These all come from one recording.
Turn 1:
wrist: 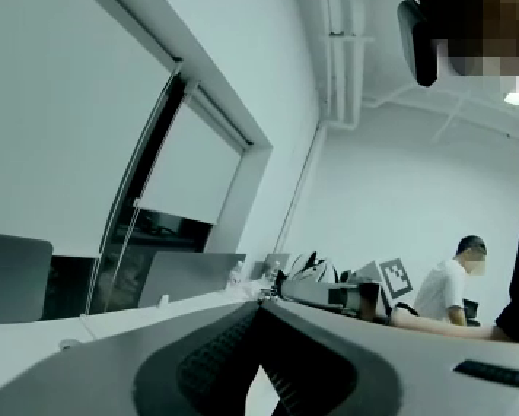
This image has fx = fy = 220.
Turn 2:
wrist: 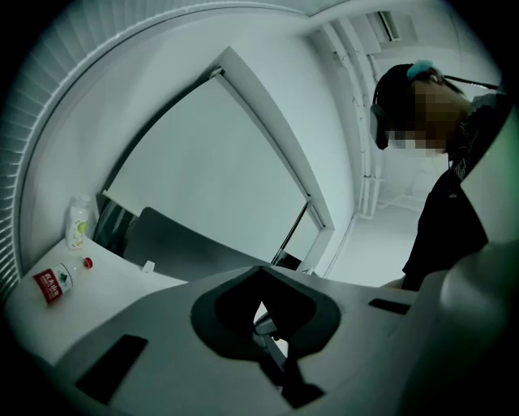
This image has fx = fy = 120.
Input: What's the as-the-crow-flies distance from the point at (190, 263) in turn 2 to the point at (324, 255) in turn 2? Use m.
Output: Best guess: 1.82m.
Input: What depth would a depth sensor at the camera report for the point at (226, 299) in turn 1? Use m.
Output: 1.19m from the camera.
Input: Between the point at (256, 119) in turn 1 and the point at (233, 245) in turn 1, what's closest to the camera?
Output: The point at (256, 119) in turn 1.
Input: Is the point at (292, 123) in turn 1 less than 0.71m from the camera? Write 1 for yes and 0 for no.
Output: 0
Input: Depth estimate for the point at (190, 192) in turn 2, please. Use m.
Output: The depth is 0.56m.
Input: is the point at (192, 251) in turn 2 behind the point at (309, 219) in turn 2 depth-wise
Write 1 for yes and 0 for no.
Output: 0
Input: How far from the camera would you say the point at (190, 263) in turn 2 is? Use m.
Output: 0.46m, roughly.
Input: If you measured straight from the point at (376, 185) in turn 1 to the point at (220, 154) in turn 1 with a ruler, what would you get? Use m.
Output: I'd say 2.01m.
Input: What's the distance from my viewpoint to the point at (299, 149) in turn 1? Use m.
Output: Estimated at 2.20m.
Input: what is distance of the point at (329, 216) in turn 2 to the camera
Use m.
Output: 1.40m from the camera.
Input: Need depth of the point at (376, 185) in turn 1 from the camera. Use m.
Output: 2.47m or so.
